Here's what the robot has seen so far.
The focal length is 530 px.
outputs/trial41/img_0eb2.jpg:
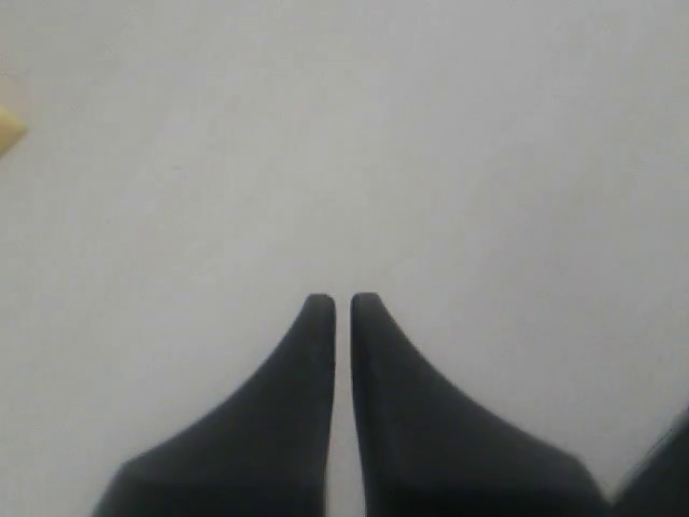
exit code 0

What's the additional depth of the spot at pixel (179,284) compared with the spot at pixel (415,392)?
Around 13.4 cm
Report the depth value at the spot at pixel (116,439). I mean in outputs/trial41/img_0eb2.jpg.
Around 21.9 cm
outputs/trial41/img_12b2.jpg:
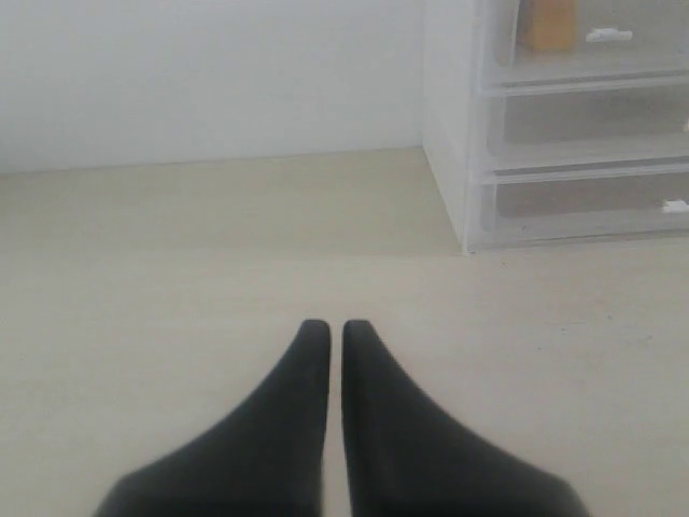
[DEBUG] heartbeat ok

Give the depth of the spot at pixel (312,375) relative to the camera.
Around 8.9 cm
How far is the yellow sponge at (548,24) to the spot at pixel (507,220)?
Around 16.1 cm
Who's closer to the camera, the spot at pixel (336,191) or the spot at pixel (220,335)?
The spot at pixel (220,335)
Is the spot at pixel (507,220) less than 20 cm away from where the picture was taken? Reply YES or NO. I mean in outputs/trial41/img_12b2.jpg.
NO
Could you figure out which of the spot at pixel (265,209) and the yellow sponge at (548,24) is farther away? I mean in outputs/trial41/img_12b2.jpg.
The spot at pixel (265,209)
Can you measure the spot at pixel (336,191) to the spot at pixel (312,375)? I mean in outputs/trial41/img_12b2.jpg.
Around 50.7 cm
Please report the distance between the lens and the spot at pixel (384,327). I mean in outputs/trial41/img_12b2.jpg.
Around 40.3 cm
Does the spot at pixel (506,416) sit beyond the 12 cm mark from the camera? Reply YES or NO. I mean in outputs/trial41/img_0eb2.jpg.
YES
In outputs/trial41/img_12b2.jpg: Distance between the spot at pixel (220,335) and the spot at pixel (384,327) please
Around 12.6 cm
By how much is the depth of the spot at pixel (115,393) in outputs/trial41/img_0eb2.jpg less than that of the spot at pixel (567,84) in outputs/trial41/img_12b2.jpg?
18.9 cm
